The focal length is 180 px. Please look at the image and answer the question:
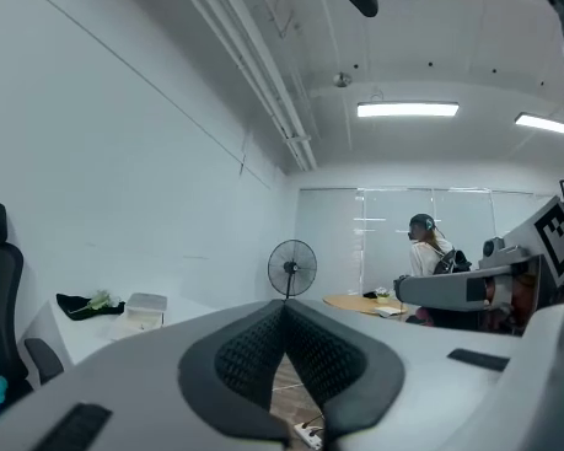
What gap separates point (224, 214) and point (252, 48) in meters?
1.516

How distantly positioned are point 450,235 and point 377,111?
2.054m

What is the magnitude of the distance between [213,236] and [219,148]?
0.837 meters

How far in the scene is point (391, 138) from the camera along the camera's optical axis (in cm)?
272.1

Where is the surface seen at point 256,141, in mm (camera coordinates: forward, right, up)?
(2221, -332, 1069)

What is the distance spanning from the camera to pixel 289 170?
317.1 cm

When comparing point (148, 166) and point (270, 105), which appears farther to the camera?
point (270, 105)

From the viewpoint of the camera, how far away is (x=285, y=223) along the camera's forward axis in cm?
299.8

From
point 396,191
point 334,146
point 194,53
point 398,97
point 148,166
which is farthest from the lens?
point 334,146

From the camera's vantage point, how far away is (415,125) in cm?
259.3

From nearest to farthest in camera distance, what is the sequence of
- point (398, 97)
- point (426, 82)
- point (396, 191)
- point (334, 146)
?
point (426, 82) < point (398, 97) < point (396, 191) < point (334, 146)

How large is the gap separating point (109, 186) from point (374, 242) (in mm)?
2935

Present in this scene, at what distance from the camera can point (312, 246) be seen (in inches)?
111.40

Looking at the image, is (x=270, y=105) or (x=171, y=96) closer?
(x=171, y=96)

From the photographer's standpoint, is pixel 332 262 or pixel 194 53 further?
pixel 332 262

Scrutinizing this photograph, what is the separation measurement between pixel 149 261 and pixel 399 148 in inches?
142.20

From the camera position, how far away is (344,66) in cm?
192.8

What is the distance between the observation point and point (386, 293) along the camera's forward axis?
1945mm

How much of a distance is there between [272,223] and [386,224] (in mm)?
1711

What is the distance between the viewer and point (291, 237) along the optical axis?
9.597 feet

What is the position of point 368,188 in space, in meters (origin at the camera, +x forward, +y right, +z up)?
(2.715, 1.349, 0.566)

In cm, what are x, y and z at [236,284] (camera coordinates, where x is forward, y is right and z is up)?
(203.1, -51.0, -67.1)

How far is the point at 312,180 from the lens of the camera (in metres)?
3.017
